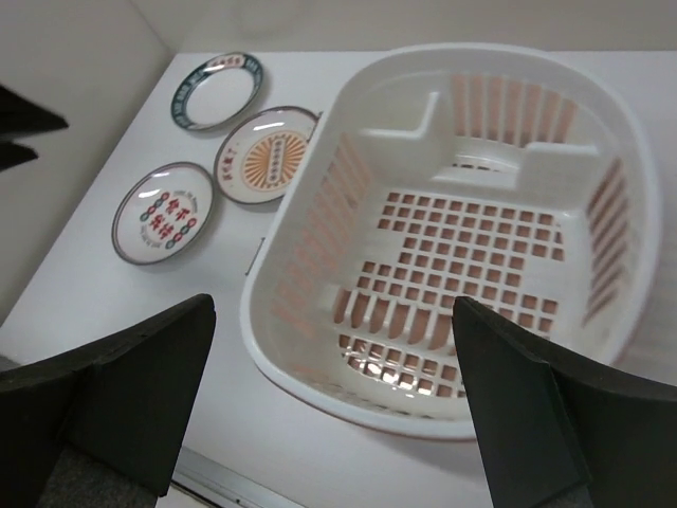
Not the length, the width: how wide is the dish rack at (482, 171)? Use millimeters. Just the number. 330
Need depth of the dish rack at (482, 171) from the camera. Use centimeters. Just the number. 53.0
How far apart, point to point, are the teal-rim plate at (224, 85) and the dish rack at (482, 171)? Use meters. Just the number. 0.565
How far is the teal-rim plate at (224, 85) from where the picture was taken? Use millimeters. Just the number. 829
